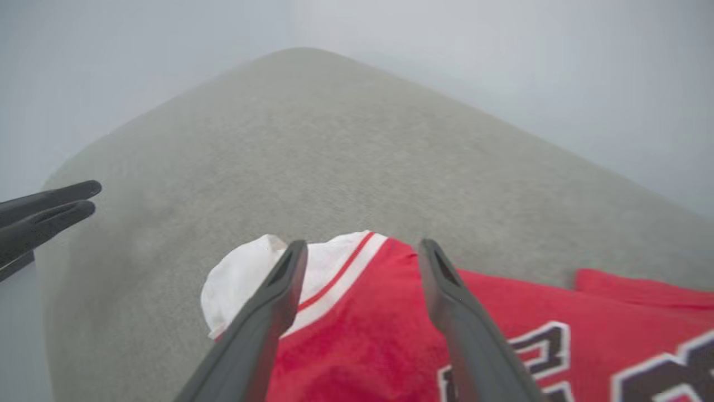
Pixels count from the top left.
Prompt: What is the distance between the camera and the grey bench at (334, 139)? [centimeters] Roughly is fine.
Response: Looks like 31 centimeters.

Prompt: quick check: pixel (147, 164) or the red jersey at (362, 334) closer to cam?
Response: Looks like the red jersey at (362, 334).

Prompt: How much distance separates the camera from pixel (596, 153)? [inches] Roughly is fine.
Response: Close to 14 inches.

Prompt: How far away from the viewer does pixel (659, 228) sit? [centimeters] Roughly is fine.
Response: Approximately 20 centimeters.

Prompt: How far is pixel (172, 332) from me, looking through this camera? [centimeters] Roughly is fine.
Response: Pixel (172, 332) sits about 20 centimeters away.

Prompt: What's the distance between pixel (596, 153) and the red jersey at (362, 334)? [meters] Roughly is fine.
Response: The distance is about 0.41 meters.

